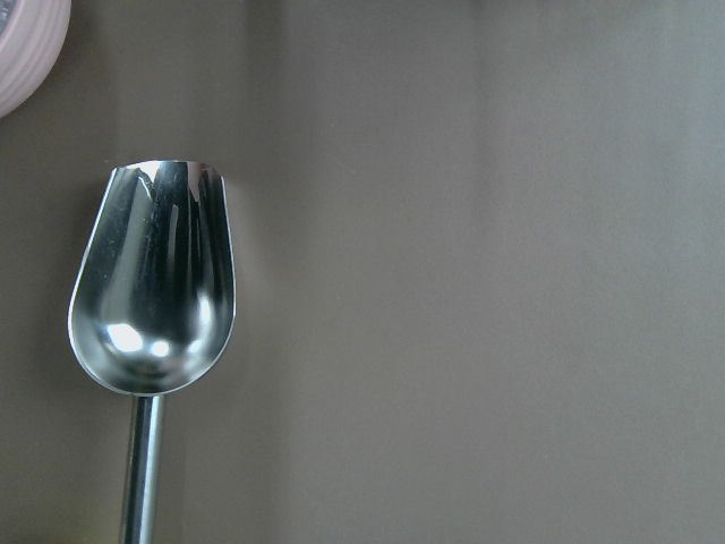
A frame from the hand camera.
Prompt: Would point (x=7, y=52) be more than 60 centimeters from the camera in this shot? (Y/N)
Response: N

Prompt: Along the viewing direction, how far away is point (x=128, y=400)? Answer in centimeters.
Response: 35.0 centimeters

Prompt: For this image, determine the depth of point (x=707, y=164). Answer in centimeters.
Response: 34.6 centimeters

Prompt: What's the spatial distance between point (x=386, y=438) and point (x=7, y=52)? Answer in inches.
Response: 12.2 inches

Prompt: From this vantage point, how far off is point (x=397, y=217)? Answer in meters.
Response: 0.347 meters

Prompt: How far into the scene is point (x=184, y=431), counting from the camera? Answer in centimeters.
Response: 35.1 centimeters

